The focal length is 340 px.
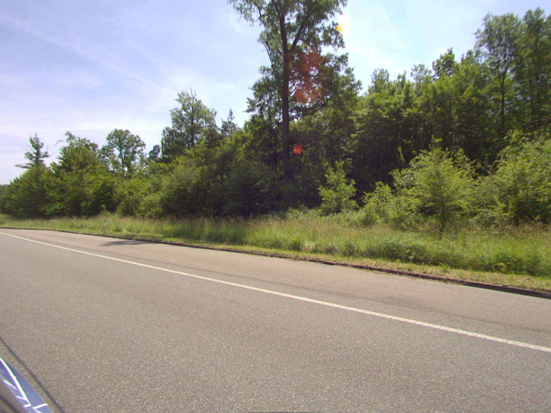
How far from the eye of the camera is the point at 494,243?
10650mm

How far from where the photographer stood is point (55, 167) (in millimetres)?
49361

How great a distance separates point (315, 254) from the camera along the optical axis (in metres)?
11.1

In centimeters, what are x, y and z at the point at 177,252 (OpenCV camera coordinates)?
(-359, 164, 1268)

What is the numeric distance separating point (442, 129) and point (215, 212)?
19.7 m

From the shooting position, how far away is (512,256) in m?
8.88

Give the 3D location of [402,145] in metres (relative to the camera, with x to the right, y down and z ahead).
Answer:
(9.72, -4.55, 26.07)

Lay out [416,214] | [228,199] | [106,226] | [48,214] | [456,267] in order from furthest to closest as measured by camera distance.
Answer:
[48,214] → [106,226] → [228,199] → [416,214] → [456,267]

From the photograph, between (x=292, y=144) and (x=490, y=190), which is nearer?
(x=490, y=190)

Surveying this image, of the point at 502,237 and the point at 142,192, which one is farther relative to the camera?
the point at 142,192

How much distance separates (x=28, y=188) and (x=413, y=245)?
56.8 meters

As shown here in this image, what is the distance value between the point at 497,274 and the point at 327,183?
13539 mm

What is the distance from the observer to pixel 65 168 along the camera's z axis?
155ft

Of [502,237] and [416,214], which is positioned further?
[416,214]

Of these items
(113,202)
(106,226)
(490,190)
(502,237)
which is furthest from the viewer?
(113,202)

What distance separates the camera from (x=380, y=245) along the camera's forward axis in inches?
457

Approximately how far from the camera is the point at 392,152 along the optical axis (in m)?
27.4

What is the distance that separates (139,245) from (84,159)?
128 ft

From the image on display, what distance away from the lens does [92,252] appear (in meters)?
13.2

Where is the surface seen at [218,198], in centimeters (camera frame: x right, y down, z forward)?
(-425, -57, 2584)

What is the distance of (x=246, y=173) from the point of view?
2371cm

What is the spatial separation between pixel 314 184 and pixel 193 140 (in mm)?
47395

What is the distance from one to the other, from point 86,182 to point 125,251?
109ft
